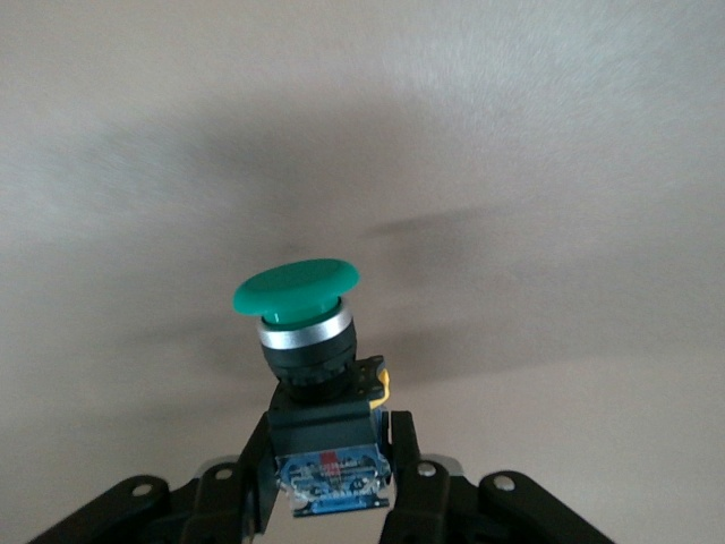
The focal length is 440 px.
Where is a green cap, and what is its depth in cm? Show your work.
Pixel: (292, 294)
Opposite edges: (233, 307), (357, 282)
Span in pixels = √((357 - 233)² + (307 - 282)²) = 126 px
Real span ≈ 3.7 cm
Depth = focal length × real span / span in pixels = 440 × 3.7 / 126 = 12.9 cm
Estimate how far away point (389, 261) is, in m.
0.190
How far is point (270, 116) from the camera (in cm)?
17.2
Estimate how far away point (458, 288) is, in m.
0.192
